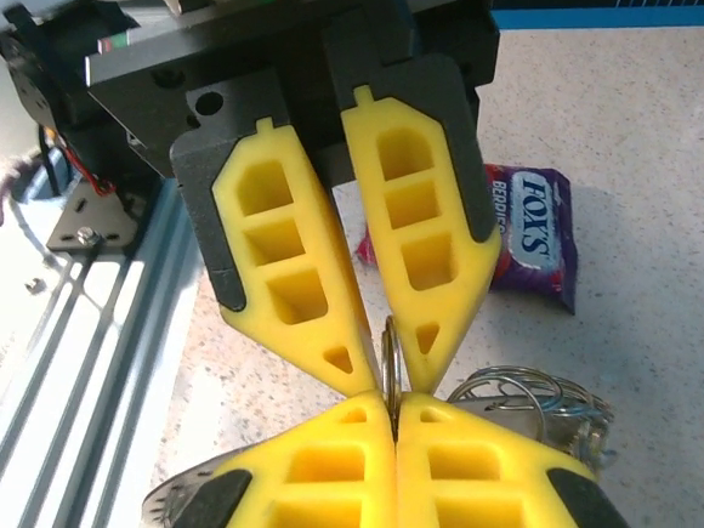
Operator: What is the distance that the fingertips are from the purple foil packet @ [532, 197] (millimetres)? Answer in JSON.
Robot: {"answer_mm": 304}
